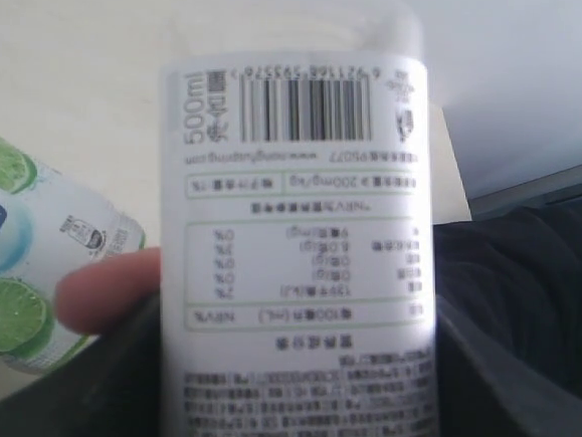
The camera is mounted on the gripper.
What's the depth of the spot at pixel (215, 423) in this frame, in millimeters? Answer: 95
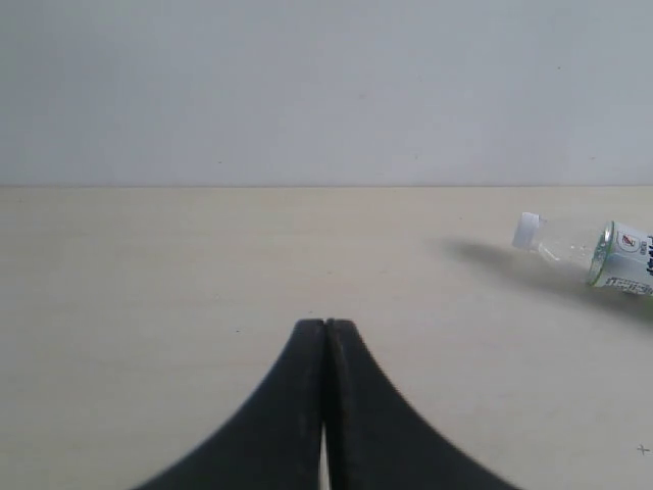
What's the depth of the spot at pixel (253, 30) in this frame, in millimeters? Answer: 527
